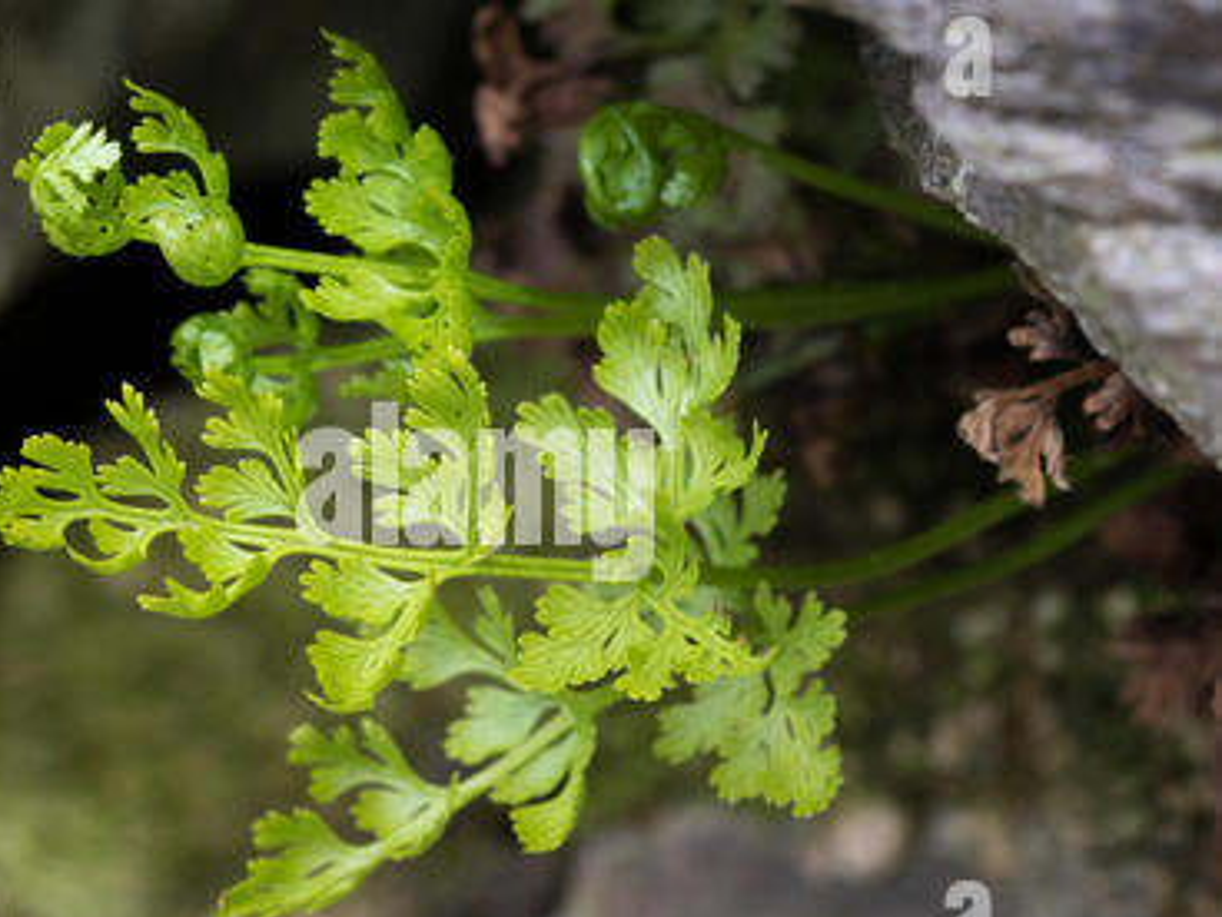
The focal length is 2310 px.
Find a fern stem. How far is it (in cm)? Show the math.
Location: (914, 543)
Edges: (712, 579), (1130, 456)
Span in pixels = √((1130 − 712)² + (579 − 456)²) = 436 px
Actual span ≈ 3.7 cm
Distance = focal length × actual span / span in pixels = 2310 × 3.7 / 436 = 19.6 cm
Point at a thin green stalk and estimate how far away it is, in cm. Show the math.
Location: (738, 304)
Edges: (267, 357), (1011, 284)
Span in pixels = √((1011 − 267)² + (357 − 284)²) = 748 px
Actual span ≈ 6.7 cm
Distance = focal length × actual span / span in pixels = 2310 × 6.7 / 748 = 20.7 cm
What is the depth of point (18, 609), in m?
0.281
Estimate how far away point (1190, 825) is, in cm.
24.7
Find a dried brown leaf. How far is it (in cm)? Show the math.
Location: (1017, 440)
Edges: (977, 393), (1064, 490)
Span in pixels = √((1064 − 977)² + (490 − 393)²) = 130 px
Actual span ≈ 1.0 cm
Distance = focal length × actual span / span in pixels = 2310 × 1.0 / 130 = 17.8 cm
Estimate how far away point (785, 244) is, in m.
0.218
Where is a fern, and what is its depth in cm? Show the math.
Location: (430, 503)
Edges: (31, 157), (815, 809)
Span in pixels = √((815 − 31)² + (809 − 157)²) = 1020 px
Actual span ≈ 7.8 cm
Distance = focal length × actual span / span in pixels = 2310 × 7.8 / 1020 = 17.7 cm
